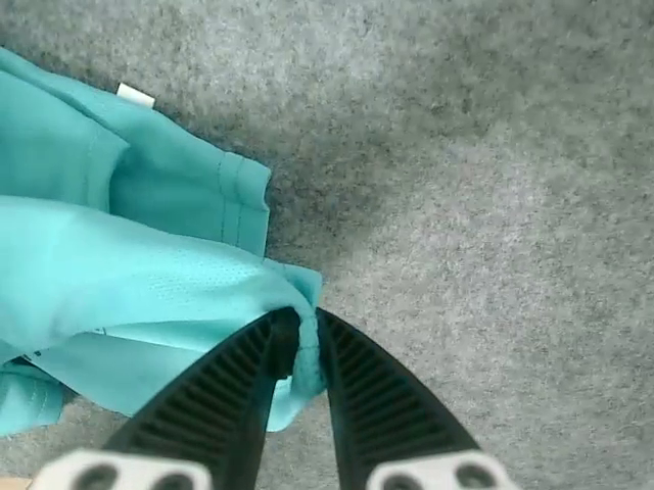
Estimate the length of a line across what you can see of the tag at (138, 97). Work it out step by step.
Real size ~ 1.4 cm
Endpoints: (118, 88), (153, 104)
Apparent size = sqrt((153 - 118)**2 + (104 - 88)**2) = 38 px
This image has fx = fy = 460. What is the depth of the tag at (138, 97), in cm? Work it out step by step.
Depth = focal length * real size / apparent size = 460 * 1.4 / 38 = 16.9 cm
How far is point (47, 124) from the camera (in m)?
0.162
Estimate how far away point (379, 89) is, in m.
0.173
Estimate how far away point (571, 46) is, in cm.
16.4
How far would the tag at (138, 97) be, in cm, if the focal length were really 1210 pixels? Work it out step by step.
Depth = focal length * real size / apparent size = 1210 * 1.4 / 38 = 44.6 cm
